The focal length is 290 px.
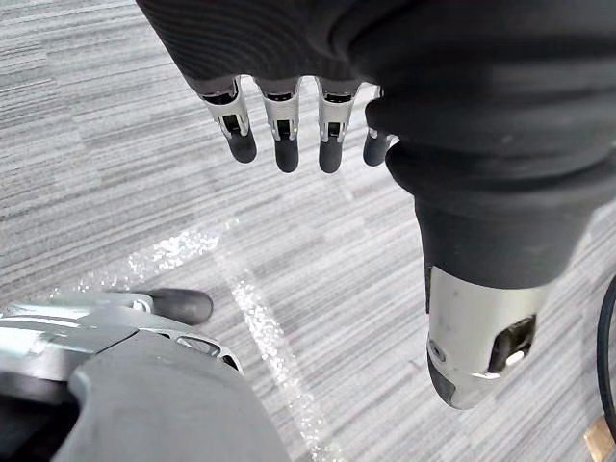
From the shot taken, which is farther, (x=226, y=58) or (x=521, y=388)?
(x=521, y=388)

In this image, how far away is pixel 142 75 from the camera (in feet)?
1.857

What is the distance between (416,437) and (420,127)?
76.9 cm

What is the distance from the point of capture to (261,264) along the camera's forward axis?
0.579 metres

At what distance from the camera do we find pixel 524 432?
72.8cm

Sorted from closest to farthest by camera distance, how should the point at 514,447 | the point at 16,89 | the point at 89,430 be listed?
1. the point at 89,430
2. the point at 16,89
3. the point at 514,447

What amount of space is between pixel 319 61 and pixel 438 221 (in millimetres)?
55

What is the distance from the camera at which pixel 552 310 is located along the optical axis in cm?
79.6

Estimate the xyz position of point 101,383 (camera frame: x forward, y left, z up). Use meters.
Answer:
(0.120, 0.089, -0.060)

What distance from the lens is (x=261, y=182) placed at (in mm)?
603

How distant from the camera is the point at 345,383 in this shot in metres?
0.604

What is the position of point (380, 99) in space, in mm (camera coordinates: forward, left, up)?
(64, -14, 31)

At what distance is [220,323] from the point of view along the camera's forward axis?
54.3 centimetres

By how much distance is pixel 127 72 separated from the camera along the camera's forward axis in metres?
0.559

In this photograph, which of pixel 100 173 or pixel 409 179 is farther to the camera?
pixel 100 173

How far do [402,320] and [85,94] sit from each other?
78.1 centimetres

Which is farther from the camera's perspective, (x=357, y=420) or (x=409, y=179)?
(x=357, y=420)

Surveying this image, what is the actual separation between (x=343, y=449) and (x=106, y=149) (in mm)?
734

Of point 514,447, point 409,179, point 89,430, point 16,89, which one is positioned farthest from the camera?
point 514,447

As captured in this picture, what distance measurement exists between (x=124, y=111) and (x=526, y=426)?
45.60 inches

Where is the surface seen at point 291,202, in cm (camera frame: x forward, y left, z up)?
(61.6, 5.3, 7.8)

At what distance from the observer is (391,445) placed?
62.0cm

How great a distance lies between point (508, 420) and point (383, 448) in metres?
0.353
